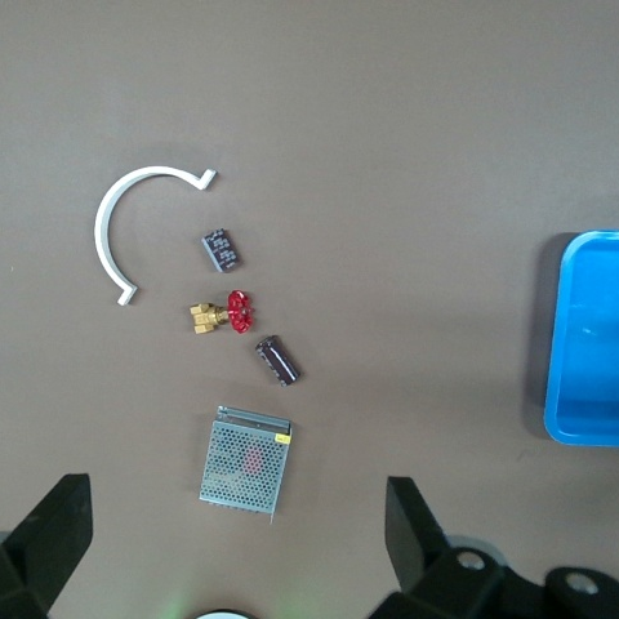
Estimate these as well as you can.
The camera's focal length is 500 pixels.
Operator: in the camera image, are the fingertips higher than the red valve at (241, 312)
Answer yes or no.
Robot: No.
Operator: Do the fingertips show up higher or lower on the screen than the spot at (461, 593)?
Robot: The fingertips are higher in the frame.
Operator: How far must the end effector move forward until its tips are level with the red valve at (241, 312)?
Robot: The forward distance from the fingertips along the approach axis to the red valve at (241, 312) is 17.1 in.
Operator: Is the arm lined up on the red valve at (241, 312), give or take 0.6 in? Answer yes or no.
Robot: No
